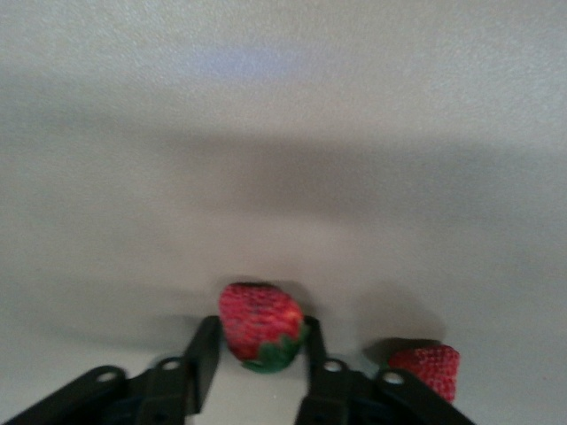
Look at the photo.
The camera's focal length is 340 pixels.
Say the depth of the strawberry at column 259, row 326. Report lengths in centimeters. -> 13.0
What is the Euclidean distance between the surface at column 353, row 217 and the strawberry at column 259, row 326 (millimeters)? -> 56
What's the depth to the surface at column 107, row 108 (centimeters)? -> 12.4
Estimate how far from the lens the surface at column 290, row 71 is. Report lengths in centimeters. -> 12.0
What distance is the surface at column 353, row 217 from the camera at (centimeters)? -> 13.8
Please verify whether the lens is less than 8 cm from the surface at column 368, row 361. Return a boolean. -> false
